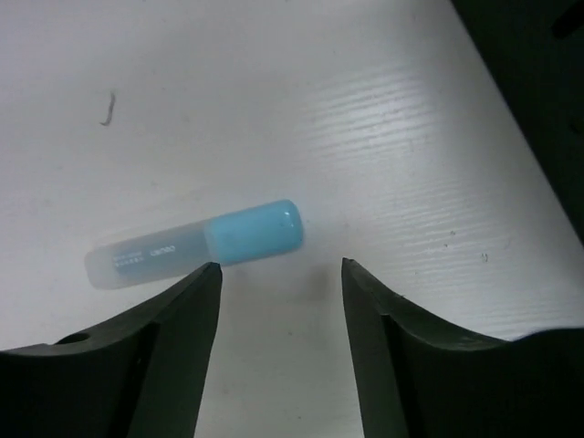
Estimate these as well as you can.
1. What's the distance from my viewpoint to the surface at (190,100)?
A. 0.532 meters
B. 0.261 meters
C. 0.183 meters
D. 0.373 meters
C. 0.183 meters
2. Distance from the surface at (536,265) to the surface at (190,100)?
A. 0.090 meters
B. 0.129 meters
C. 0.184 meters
C. 0.184 meters
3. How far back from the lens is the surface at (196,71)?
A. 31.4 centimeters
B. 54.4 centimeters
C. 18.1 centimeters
C. 18.1 centimeters
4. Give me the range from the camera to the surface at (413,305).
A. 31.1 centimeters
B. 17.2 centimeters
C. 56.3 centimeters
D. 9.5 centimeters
D. 9.5 centimeters
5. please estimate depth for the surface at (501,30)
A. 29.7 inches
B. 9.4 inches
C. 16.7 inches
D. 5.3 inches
D. 5.3 inches
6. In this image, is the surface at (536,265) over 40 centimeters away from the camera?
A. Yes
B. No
B. No
